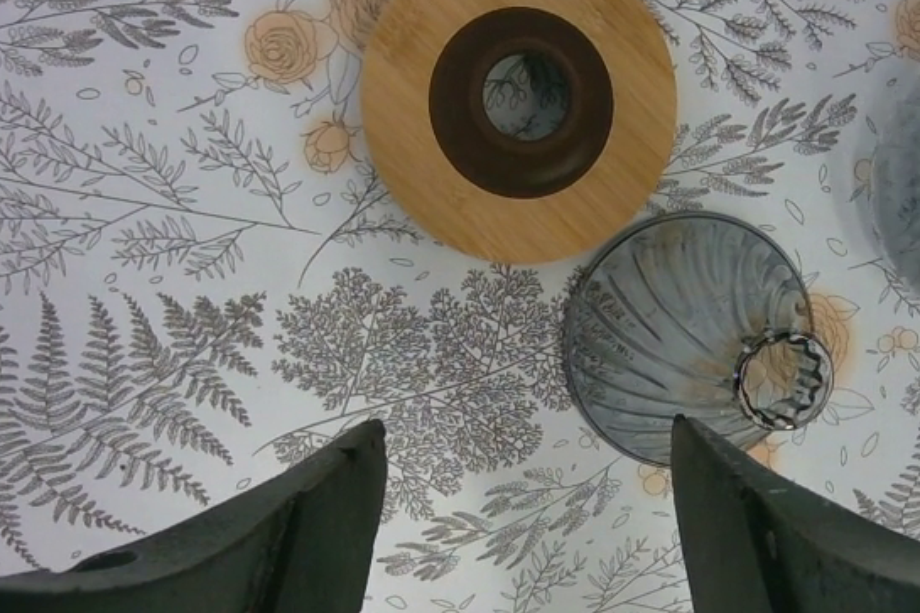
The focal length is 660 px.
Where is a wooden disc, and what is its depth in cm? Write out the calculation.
Pixel: (576, 188)
Opposite edges: (362, 103), (674, 103)
Size in the image = 674 - 362 = 312 px
Actual size: about 11.8 cm
Distance from the camera = focal length * actual size / size in the image = 660 * 11.8 / 312 = 25.0 cm
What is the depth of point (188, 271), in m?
0.26
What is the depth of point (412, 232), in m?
0.26
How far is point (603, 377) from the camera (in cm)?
27.8
